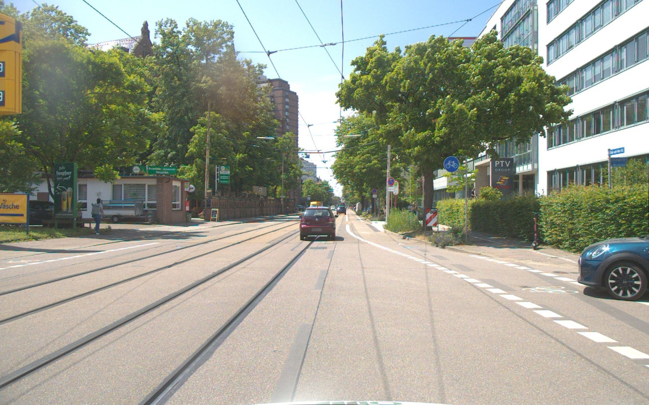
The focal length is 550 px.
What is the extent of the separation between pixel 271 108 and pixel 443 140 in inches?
2350

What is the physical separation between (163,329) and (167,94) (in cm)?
6025

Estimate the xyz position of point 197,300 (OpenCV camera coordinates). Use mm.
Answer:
(-2200, 1607, 9094)

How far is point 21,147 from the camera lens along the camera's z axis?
2527 centimetres

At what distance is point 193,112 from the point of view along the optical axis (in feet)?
200

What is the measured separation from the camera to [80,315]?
306 inches

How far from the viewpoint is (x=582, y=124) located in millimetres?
36293

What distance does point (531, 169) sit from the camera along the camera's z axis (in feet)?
145

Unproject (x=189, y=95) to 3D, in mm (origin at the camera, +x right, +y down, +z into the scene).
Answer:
(-15643, -11021, 60828)

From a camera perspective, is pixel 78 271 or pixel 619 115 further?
pixel 619 115

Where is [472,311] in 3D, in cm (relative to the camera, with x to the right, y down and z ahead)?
(206, 154, 789)

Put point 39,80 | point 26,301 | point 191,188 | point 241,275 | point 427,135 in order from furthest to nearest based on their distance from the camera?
1. point 191,188
2. point 39,80
3. point 427,135
4. point 241,275
5. point 26,301

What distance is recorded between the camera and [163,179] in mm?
40336

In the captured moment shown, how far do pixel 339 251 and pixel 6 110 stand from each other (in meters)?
13.0

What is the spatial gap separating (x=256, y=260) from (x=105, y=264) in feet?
13.4

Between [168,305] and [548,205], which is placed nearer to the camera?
[168,305]

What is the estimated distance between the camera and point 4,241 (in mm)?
20847

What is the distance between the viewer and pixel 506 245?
832 inches

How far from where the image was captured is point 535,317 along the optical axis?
24.5 feet

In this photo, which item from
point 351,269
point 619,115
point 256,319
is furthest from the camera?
point 619,115

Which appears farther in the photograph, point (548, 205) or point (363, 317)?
point (548, 205)

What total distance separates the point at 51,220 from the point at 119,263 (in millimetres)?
13299

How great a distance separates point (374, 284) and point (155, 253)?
34.0ft
